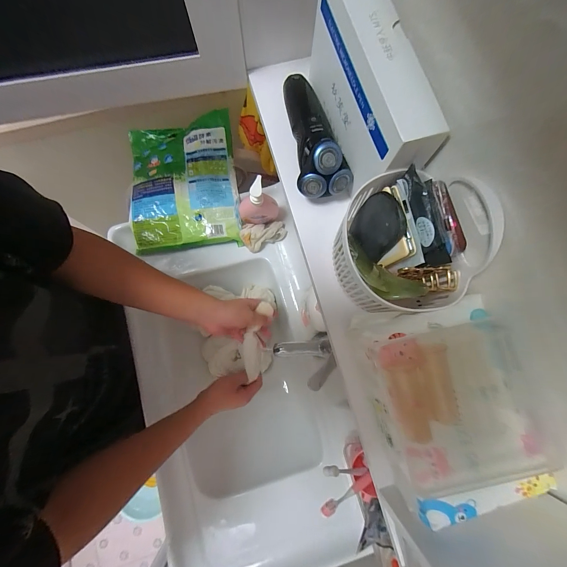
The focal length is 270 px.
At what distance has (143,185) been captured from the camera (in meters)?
0.63

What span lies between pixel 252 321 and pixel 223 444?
35.0 cm

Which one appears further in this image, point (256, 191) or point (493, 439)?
point (256, 191)

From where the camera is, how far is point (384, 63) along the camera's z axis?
214 millimetres

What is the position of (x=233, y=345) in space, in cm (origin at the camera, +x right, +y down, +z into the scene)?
(-12.5, 15.5, 68.6)

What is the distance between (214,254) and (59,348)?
0.38 m

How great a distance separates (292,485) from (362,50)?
716 mm

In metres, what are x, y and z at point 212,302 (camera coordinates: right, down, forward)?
(-0.129, 0.035, 0.495)

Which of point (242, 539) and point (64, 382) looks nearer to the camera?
point (64, 382)

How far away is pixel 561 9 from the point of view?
430mm

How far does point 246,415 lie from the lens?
68.9 centimetres

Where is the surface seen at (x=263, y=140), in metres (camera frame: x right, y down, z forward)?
(-0.048, -0.341, 0.653)

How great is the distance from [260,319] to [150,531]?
1.32m

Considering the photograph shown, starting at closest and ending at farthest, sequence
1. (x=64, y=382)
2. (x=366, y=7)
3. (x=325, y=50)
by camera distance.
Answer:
1. (x=366, y=7)
2. (x=325, y=50)
3. (x=64, y=382)

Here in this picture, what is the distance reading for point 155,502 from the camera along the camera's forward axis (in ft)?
3.19

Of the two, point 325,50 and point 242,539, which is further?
point 242,539

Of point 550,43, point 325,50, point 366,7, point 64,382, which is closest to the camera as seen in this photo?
point 366,7

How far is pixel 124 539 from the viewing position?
1166mm

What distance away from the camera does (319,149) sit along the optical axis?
266mm

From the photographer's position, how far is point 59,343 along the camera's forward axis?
0.34 m

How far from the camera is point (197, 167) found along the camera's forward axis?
0.64 meters

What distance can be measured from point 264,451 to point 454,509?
0.53 metres

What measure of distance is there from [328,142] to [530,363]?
24.8 centimetres
